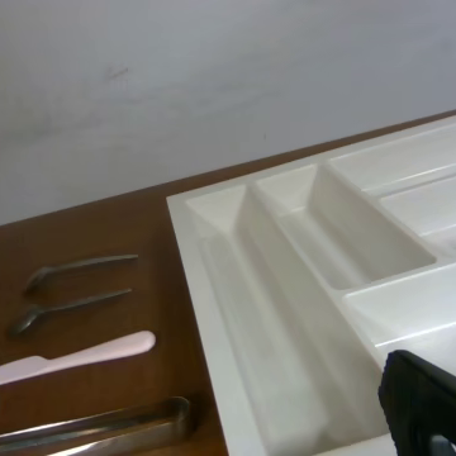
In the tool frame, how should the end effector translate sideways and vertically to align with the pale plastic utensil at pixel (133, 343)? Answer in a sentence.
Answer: Aligning the claw with the pale plastic utensil at pixel (133, 343) in the gripper's own frame takes 47 millimeters to the left and 165 millimeters down.
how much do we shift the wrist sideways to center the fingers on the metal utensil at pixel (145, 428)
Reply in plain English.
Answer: 30 millimeters to the left to line up with the metal utensil at pixel (145, 428).
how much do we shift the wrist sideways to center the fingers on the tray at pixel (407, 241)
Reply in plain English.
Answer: 163 millimeters to the right to line up with the tray.
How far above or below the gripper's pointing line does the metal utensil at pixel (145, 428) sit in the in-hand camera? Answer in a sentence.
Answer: Jog 166 millimeters down.
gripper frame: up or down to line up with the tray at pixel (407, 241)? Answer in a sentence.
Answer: In the gripper's own frame, the vertical direction toward the tray at pixel (407, 241) is down.
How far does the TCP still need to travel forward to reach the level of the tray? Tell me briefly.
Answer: Around 202 millimeters forward.
